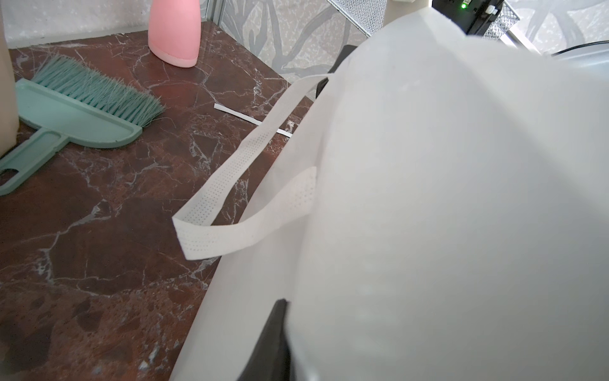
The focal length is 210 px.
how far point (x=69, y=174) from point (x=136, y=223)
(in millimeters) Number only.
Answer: 84
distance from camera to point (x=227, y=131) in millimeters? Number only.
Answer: 387
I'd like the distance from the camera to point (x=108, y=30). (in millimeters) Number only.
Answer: 374
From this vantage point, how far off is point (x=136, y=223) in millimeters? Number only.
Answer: 235
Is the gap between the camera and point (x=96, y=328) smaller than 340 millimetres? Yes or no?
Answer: Yes.
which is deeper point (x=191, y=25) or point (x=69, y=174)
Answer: point (x=191, y=25)
